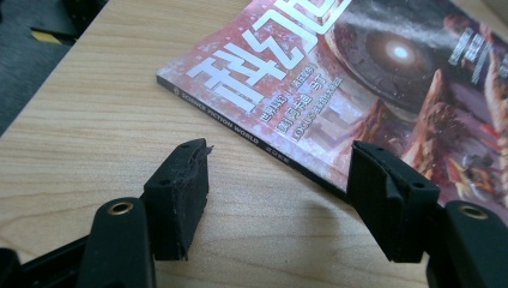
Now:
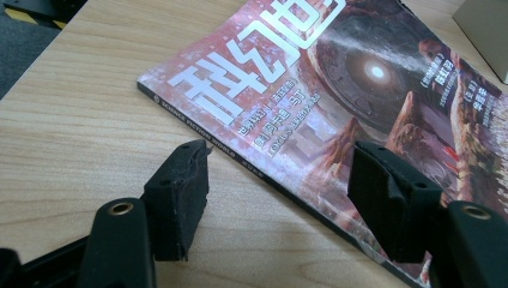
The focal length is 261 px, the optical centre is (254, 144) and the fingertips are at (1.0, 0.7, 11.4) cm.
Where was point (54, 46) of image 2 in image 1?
[77, 48]
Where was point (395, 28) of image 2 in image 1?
[417, 5]
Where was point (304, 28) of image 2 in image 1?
[320, 13]
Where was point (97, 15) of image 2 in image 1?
[115, 17]
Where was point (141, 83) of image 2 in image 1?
[161, 76]
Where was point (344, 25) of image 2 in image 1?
[361, 7]
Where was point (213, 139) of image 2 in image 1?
[236, 127]
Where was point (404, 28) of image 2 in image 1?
[426, 4]
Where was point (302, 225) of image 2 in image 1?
[334, 209]
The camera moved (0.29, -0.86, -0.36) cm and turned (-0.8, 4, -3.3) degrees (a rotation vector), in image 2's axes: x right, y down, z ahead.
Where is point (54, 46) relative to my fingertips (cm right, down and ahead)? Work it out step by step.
In image 1: (77, 48)
Lens distortion: small
Without the rotation = (77, 48) rotated by (0.8, -4, 3.3) degrees = (54, 28)
Shift in y = 28 - 46 = -18 px
Pixels from centre = 28 - 144 = -116 px
Depth = (focal length * move down - pixels from centre * move ahead) / shift = (261 * (-0.86) - (-116) * (-0.36)) / (-18) = (-224.46 - 41.76) / (-18) = -266.22 / (-18) = 14.8 cm
Right of the camera ≈ -11.5 cm
Down from the camera ≈ -5.6 cm
From the fingertips = (right, down, depth) - fingertips = (-11.5, -5.6, 14.8) - (1.0, 0.7, 11.4) = (-12.5, -6.3, 3.4) cm
Between the fingers? no
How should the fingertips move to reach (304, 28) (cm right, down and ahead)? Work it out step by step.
In image 1: (320, 13)
Lens distortion: small
Without the rotation = (320, 13) rotated by (0.8, -4, 3.3) degrees = (309, 14)
Shift in y = 14 - 28 = -14 px
Pixels from centre = 14 - 144 = -130 px
Depth = (focal length * move down - pixels from centre * move ahead) / shift = (261 * (-0.86) - (-130) * (-0.36)) / (-14) = (-224.46 - 46.8) / (-14) = -271.26 / (-14) = 19.4 cm
Right of the camera = (x - centre x) * depth / focal length = (304 - 254) * 19.4 / 261 = 3.7 cm
Down from the camera = (y - centre y) * depth / focal length = (28 - 144) * 19.4 / 261 = -8.6 cm
From the fingertips = (right, down, depth) - fingertips = (3.7, -8.6, 19.4) - (1.0, 0.7, 11.4) = (2.7, -9.3, 8.0) cm
Between the fingers? no
